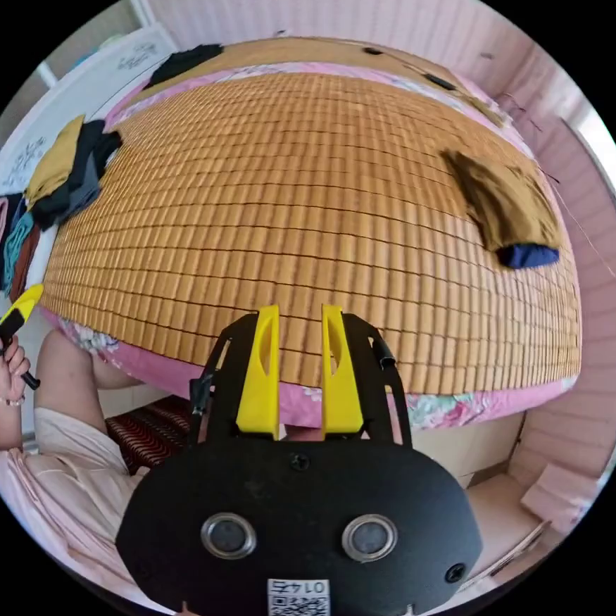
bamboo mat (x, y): x=300, y=194
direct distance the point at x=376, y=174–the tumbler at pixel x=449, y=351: no tumbler in this image
